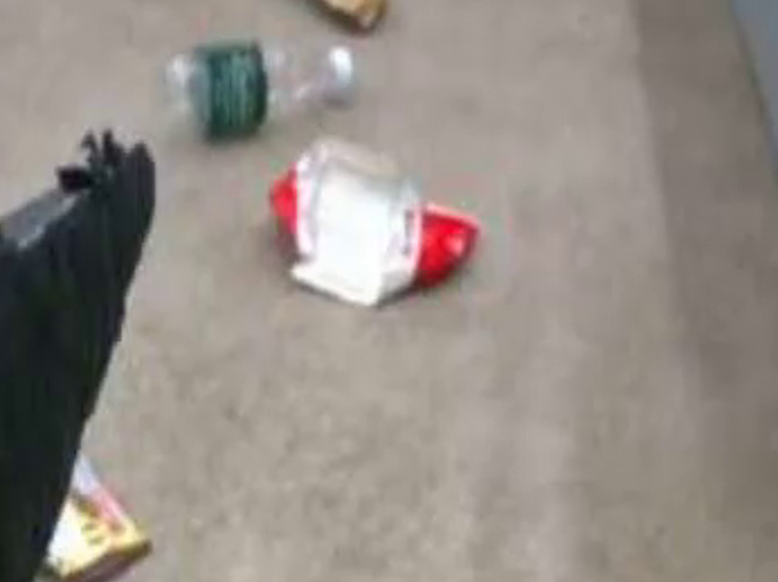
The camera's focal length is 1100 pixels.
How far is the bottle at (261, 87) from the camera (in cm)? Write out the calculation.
Actual size: about 17.7 cm
Endpoints: (170, 96), (356, 79)
Size in pixels = sqrt((356 - 170)^2 + (96 - 79)^2) = 187 px
Depth = focal length * actual size / size in pixels = 1100 * 17.7 / 187 = 104.1 cm
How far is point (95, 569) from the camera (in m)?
0.602
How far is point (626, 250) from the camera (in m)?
0.893
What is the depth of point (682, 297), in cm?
84.8
